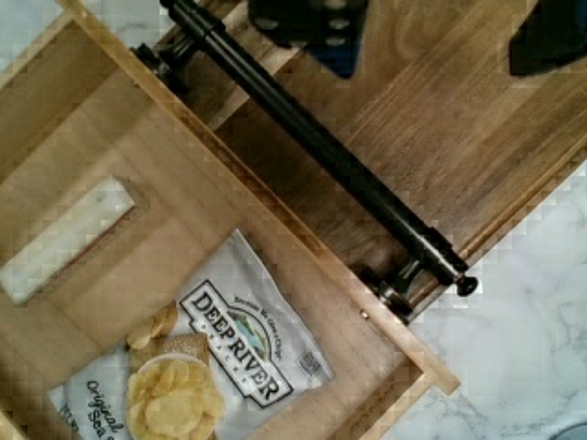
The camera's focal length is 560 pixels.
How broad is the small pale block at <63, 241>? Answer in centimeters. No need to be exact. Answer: 3 centimeters
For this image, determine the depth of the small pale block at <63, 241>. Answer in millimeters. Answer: 418 millimeters
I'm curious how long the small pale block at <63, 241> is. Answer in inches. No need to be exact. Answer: 5 inches
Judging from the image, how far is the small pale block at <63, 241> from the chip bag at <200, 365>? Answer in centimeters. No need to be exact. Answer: 14 centimeters
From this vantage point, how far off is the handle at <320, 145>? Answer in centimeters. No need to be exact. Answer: 39 centimeters
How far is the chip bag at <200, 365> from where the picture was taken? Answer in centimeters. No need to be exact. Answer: 40 centimeters
